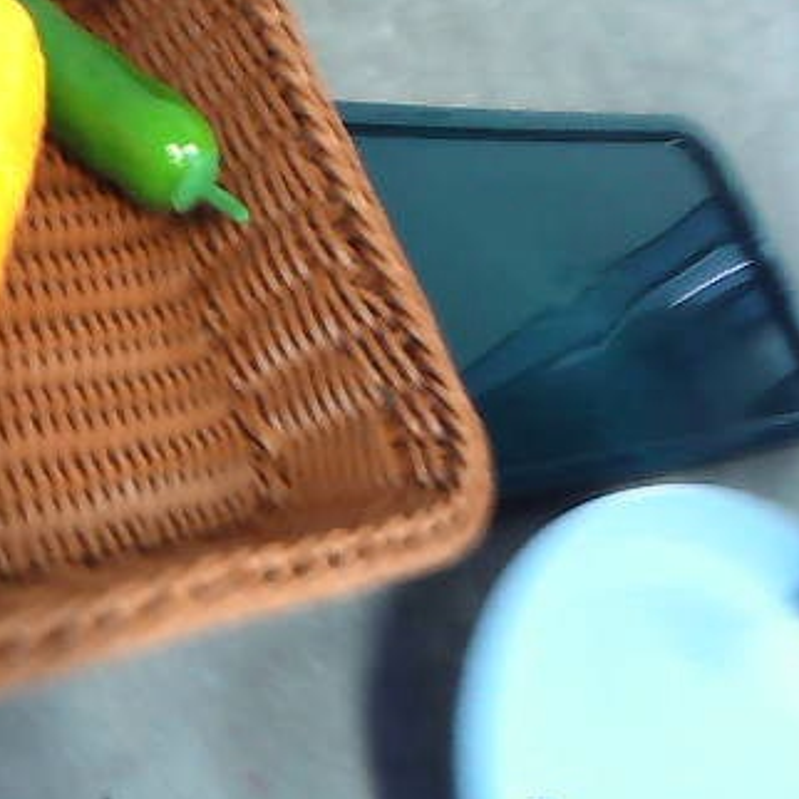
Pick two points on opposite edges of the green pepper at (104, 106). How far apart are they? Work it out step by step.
Actual span ≈ 3.2 cm
Opposite edges: (70, 152), (135, 65)
Span in the image = √((135 - 70)² + (152 - 65)²) = 109 px
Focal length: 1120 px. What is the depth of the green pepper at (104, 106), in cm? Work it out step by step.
Distance = focal length × actual span / span in the image = 1120 × 3.2 / 109 = 32.9 cm
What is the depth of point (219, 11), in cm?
35.7
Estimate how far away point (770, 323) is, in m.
0.508
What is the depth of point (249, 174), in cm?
35.0
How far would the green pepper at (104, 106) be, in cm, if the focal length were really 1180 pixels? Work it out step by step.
Distance = focal length × actual span / span in the image = 1180 × 3.2 / 109 = 34.6 cm
